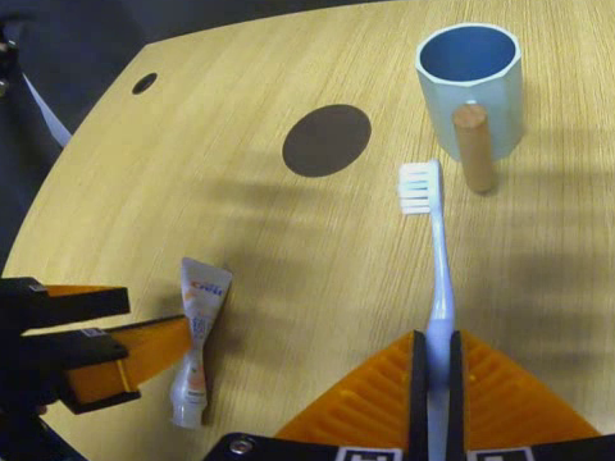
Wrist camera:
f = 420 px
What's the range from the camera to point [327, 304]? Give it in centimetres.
29.1
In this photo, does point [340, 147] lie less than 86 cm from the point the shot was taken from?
Yes
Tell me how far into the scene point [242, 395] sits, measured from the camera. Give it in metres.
0.283
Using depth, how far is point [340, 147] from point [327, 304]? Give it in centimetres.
16.2
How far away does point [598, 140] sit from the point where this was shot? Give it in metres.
0.255
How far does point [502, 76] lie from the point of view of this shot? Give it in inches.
8.7
